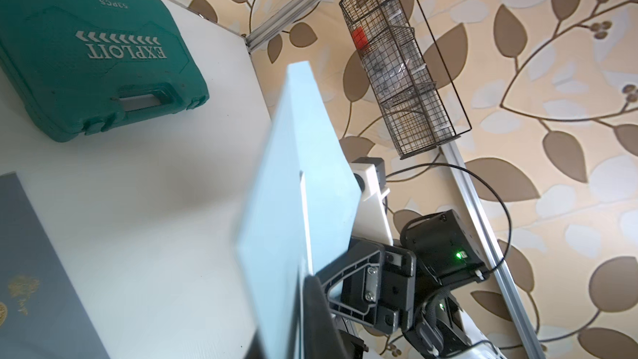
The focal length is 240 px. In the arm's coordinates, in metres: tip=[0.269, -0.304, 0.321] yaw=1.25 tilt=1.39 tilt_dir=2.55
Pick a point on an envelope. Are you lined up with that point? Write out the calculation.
Envelope: pixel (21, 325)
Where the gripper would land if it went straight down: (298, 288)
Error right in the image ≈ -0.009 m
Error up in the image ≈ 0.019 m (measured in the arm's xy plane; from this camera angle, the point appears below the landing spot)
Image right, in the arm's axes = (cos(yaw), sin(yaw)) = (cos(1.25), sin(1.25)) = (0.315, 0.949)
Image up, in the arm's axes = (-sin(yaw), cos(yaw)) = (-0.949, 0.315)
Move = error right × image right + error up × image up = -0.009 × (0.315, 0.949) + 0.019 × (-0.949, 0.315) = (-0.021, -0.003) m
Goal = tip + move = (0.269, -0.304) + (-0.021, -0.003) = (0.248, -0.307) m
Distance to move = √((-0.021)² + (-0.003)²) = 0.021 m
Lined up (within 0.02 m)? 0.021 ≥ 0.02, so no
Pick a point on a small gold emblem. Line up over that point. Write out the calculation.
Small gold emblem: pixel (23, 285)
Where the gripper would land if it went straight down: (298, 288)
Error right in the image ≈ -0.025 m
Error up in the image ≈ 0.047 m
Image right, in the arm's axes = (cos(yaw), sin(yaw)) = (cos(1.25), sin(1.25)) = (0.315, 0.949)
Image up, in the arm's axes = (-sin(yaw), cos(yaw)) = (-0.949, 0.315)
Move = error right × image right + error up × image up = -0.025 × (0.315, 0.949) + 0.047 × (-0.949, 0.315) = (-0.052, -0.009) m
Goal = tip + move = (0.269, -0.304) + (-0.052, -0.009) = (0.217, -0.313) m
Distance to move = √((-0.052)² + (-0.009)²) = 0.053 m
Lined up before moving (within 0.02 m)? 0.053 ≥ 0.02, so no
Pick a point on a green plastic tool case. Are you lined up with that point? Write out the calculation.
Green plastic tool case: pixel (86, 44)
Where the gripper would land if it went straight down: (298, 288)
Error right in the image ≈ -0.126 m
Error up in the image ≈ 0.272 m
Image right, in the arm's axes = (cos(yaw), sin(yaw)) = (cos(1.25), sin(1.25)) = (0.315, 0.949)
Image up, in the arm's axes = (-sin(yaw), cos(yaw)) = (-0.949, 0.315)
Move = error right × image right + error up × image up = -0.126 × (0.315, 0.949) + 0.272 × (-0.949, 0.315) = (-0.298, -0.034) m
Goal = tip + move = (0.269, -0.304) + (-0.298, -0.034) = (-0.029, -0.338) m
Distance to move = √((-0.298)² + (-0.034)²) = 0.300 m
Lined up (within 0.02 m)? 0.300 ≥ 0.02, so no
